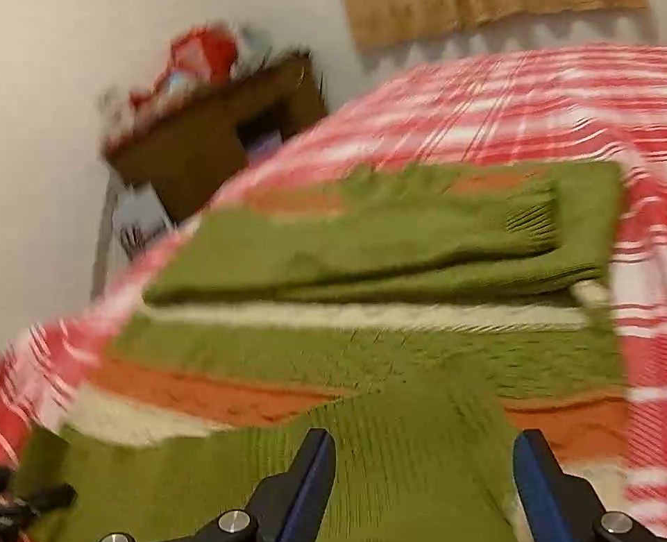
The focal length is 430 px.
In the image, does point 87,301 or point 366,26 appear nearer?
point 87,301

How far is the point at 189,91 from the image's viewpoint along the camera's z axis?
1703mm

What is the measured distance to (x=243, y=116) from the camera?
1.887 m

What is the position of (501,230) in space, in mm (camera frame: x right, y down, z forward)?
(104, -27, 253)

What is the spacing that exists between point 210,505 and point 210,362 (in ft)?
0.382

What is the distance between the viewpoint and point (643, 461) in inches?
4.36

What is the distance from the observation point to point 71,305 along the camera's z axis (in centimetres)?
165.3

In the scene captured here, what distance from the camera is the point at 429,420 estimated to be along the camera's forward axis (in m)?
0.165

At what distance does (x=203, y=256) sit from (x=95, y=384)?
156mm

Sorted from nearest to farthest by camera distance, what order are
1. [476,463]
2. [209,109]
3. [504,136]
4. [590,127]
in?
1. [476,463]
2. [590,127]
3. [504,136]
4. [209,109]

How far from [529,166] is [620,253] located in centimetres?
15.2

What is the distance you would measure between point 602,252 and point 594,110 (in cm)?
34.7

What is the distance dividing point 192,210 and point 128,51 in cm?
103.8

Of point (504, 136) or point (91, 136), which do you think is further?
point (91, 136)

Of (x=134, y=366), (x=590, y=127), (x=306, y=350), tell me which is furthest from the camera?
(x=590, y=127)

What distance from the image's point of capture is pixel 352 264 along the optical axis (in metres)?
0.283

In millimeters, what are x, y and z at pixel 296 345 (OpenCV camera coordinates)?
(-23, 44, 252)

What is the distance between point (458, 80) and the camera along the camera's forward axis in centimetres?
88.9

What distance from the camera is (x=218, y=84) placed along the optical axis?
1.762 m

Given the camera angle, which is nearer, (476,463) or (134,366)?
(476,463)

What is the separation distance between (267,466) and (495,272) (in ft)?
0.514

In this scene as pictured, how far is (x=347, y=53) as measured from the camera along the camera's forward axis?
2.210 meters

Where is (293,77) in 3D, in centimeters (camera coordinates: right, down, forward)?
(-25.3, -105.2, 215.9)
